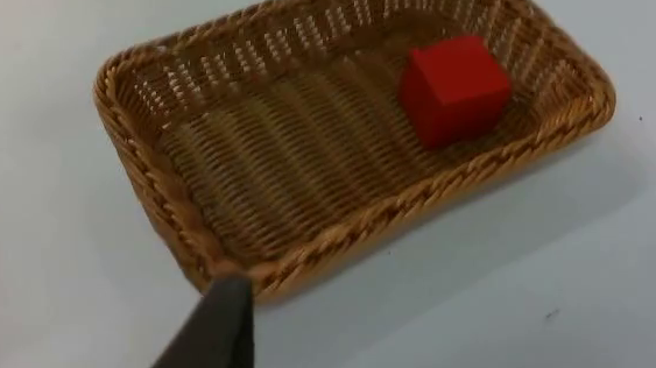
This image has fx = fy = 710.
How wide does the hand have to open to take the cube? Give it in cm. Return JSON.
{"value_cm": 7.2}
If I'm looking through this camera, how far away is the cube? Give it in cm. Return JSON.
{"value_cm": 44.1}
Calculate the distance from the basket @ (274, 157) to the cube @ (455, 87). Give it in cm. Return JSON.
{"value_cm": 12.5}
